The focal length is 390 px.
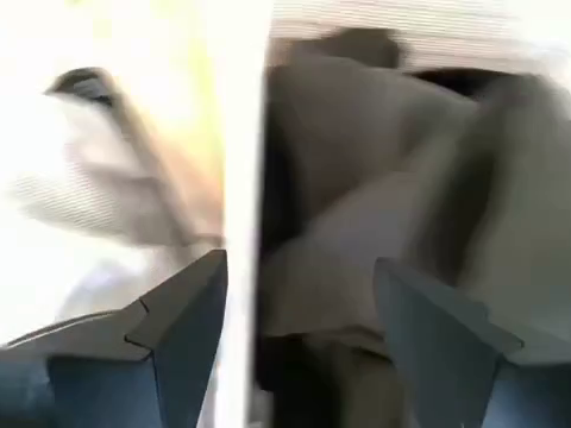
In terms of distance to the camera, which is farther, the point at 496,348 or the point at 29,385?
the point at 496,348

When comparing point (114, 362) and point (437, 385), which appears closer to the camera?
point (114, 362)

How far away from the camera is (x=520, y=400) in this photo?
56 millimetres

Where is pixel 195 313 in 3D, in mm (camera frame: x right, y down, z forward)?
(-18, 20, 76)

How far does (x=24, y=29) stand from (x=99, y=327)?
1.564ft

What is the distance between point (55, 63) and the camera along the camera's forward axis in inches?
15.65

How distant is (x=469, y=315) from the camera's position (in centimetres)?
7.2

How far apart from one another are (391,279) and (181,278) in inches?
1.97

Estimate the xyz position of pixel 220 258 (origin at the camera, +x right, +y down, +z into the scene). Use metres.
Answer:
(-0.017, 0.012, 0.100)

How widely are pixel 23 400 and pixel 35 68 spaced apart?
46.6 centimetres

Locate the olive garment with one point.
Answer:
(420, 167)

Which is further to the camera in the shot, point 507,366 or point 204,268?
point 204,268

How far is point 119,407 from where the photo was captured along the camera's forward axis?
1.81 inches

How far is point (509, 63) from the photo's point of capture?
1.488ft

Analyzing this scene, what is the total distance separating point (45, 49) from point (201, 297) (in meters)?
0.447

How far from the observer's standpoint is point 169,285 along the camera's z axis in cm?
8.1

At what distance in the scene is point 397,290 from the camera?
0.302 feet

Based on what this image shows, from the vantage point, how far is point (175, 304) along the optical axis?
0.235 feet
